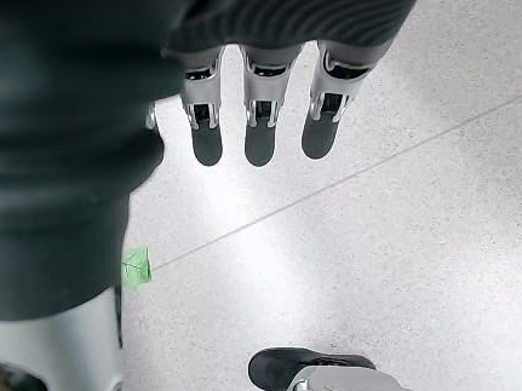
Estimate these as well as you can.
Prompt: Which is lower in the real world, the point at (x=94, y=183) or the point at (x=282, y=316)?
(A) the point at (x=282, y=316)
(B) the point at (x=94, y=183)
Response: A

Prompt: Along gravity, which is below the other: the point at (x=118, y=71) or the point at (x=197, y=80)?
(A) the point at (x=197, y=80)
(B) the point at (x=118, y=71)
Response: A

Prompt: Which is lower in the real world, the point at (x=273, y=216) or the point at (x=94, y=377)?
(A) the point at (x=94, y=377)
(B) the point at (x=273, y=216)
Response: B

